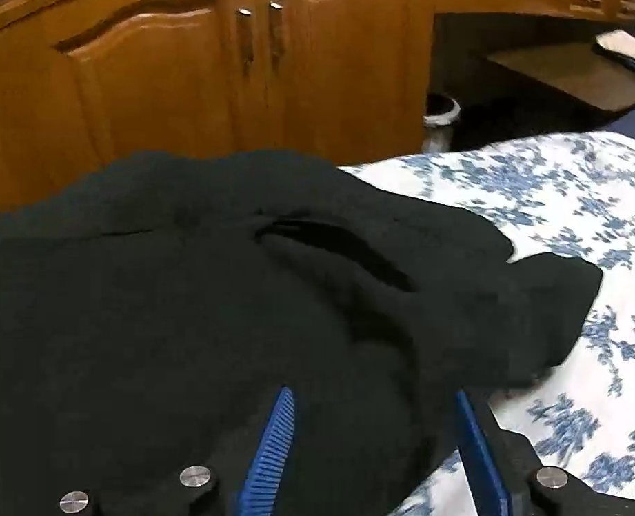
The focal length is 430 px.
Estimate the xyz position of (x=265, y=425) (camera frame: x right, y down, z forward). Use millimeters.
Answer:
(-12, 36, 93)

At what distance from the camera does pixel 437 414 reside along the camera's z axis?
0.430ft

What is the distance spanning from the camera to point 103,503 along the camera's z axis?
6.8cm

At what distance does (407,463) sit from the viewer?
125mm

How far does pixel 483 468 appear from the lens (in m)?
0.077

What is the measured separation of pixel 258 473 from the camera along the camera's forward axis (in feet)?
0.261

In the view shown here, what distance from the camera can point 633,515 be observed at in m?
0.056

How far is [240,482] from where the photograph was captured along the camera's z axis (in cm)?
7.5

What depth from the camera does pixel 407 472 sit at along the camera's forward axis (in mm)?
124

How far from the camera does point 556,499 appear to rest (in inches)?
2.38

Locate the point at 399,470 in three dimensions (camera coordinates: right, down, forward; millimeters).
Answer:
(24, 64, 123)
